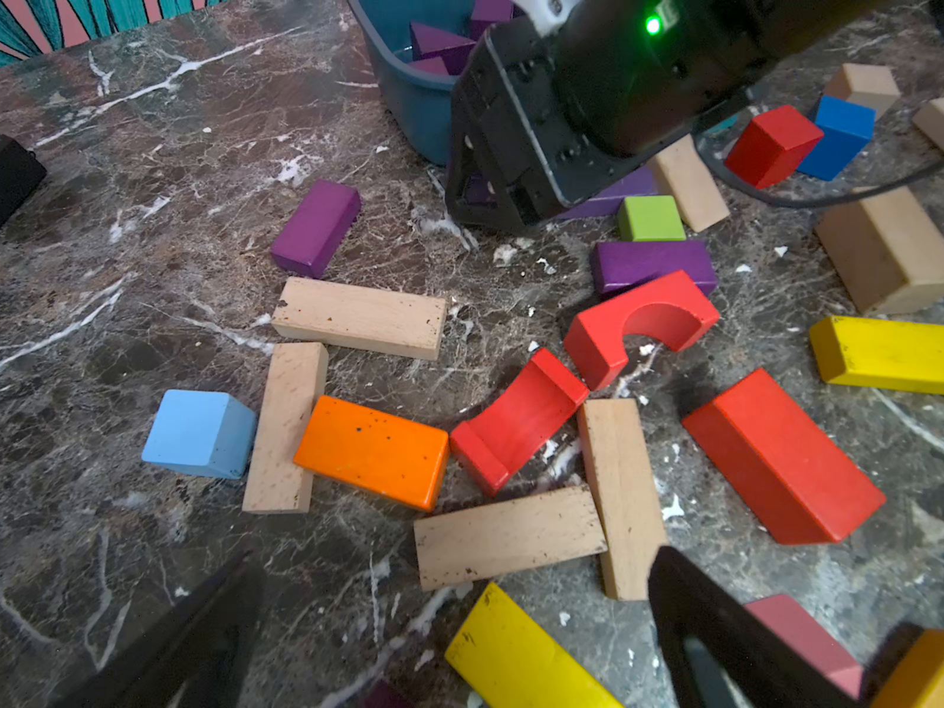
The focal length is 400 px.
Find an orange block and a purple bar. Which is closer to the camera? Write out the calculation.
Orange block: pixel (375, 450), depth ≈ 16.2 cm
Purple bar: pixel (316, 226), depth ≈ 23.5 cm
Comparison: 16.2 < 23.5
Closer to the camera: orange block
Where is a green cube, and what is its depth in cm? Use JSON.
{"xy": [651, 217], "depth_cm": 22.9}
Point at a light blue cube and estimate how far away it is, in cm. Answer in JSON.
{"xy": [199, 432], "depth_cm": 16.7}
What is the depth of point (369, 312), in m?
0.207
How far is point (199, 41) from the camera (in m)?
0.350
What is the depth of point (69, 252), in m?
0.251
